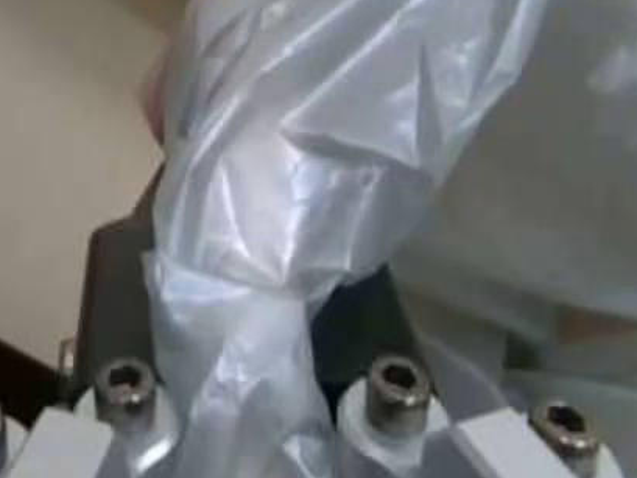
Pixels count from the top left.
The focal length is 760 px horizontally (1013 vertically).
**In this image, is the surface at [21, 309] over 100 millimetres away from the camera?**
Yes.

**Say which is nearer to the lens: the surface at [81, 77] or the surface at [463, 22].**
The surface at [463, 22].

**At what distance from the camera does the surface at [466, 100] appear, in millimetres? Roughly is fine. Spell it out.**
One hundred thirty-three millimetres.

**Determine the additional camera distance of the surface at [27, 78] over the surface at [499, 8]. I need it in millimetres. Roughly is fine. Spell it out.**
One hundred thirty-six millimetres.

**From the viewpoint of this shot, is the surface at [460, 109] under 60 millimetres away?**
No.

